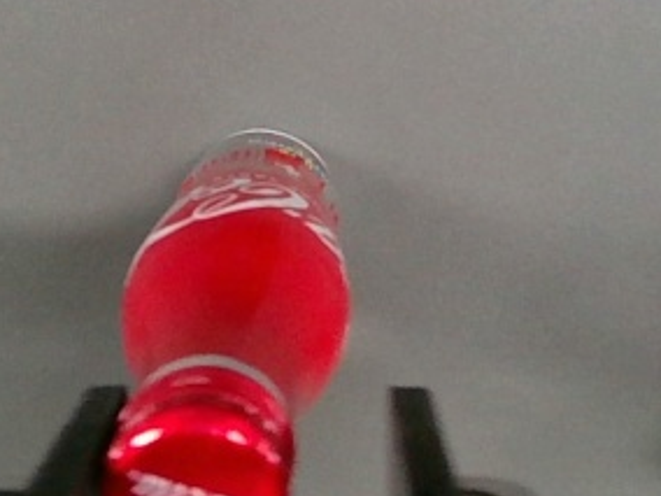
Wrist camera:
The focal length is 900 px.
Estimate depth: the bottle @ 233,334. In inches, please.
Around 6.1 in.
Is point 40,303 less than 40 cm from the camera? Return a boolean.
True
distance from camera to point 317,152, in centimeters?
Looks like 30.5 cm.
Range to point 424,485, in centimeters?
Somewhere near 12.2 cm.
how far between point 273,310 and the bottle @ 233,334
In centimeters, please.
Approximately 1.3 cm.
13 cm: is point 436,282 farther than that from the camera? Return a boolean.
True
